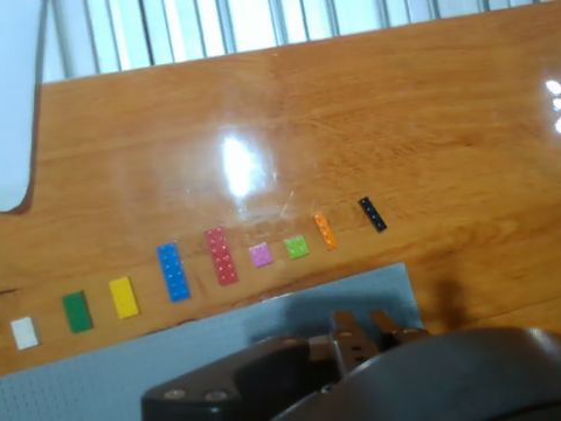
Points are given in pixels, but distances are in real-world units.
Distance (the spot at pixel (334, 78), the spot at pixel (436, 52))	9.2cm
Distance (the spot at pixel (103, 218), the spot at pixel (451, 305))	30.8cm
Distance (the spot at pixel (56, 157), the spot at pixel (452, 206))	34.1cm
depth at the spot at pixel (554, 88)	46.8cm
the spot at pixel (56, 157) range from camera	44.6cm
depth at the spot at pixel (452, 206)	46.1cm
